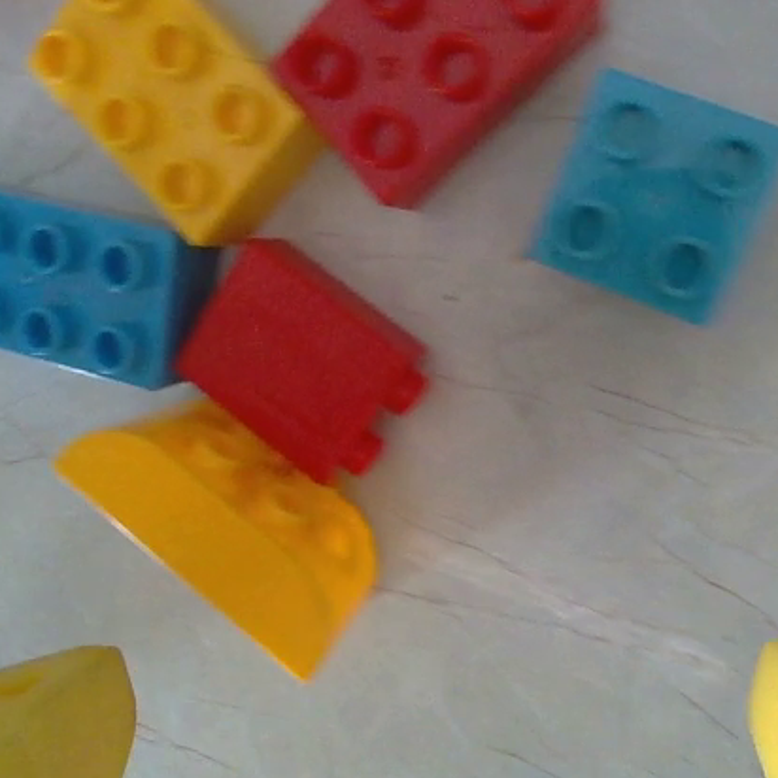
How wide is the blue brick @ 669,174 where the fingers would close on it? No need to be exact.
3 cm.

